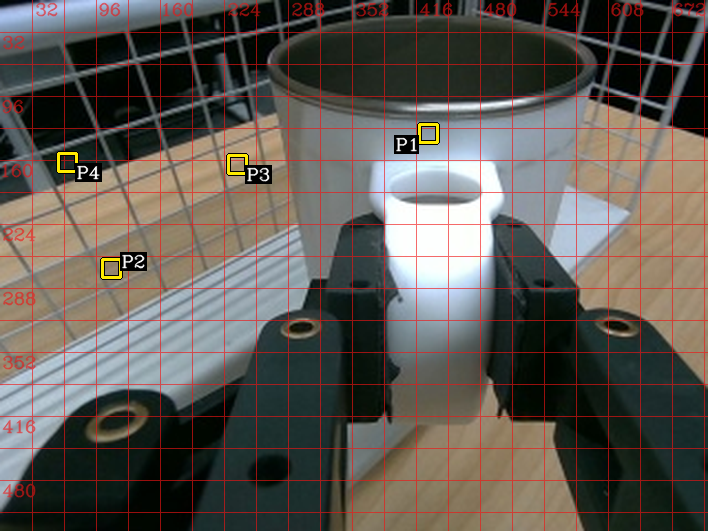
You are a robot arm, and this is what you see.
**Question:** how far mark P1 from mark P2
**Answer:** 0.274 m

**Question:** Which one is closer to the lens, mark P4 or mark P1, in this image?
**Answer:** mark P1

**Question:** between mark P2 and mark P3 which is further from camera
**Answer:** mark P3

